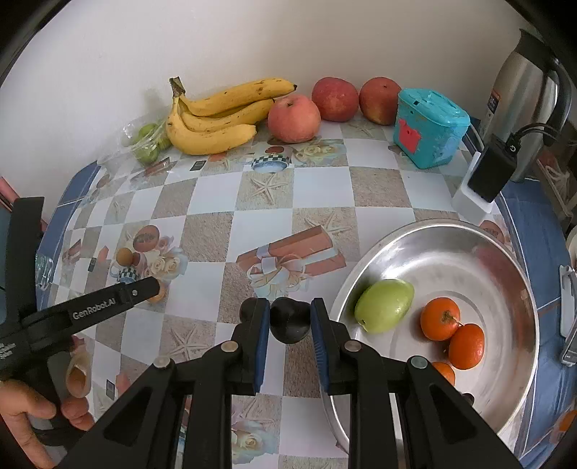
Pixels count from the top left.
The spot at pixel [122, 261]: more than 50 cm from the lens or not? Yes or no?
No
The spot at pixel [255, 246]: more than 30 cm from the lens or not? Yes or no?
No
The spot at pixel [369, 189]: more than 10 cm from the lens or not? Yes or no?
Yes
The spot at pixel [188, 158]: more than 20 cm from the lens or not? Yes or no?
Yes
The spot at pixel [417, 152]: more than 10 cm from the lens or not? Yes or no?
Yes
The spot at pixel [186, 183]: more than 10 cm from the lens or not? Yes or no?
Yes
